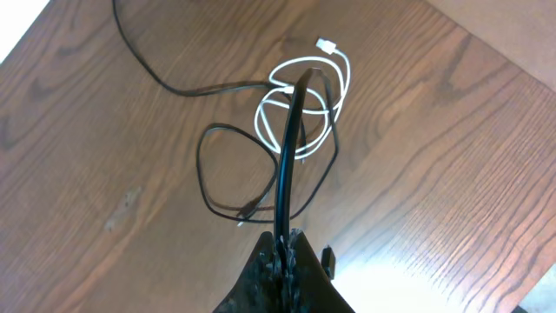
Could you estimate how far pixel column 362, row 104 is from the camera?
Options: 76.5 centimeters | 39.0 centimeters | 150.0 centimeters | 19.9 centimeters
Answer:
39.0 centimeters
Could you estimate how far pixel column 506, row 212 is from the camera?
Options: 36.6 centimeters | 77.5 centimeters
Answer:
36.6 centimeters
Could you estimate how far pixel column 74, row 223 is from the camera?
Options: 25.7 centimeters | 42.5 centimeters
Answer:
42.5 centimeters
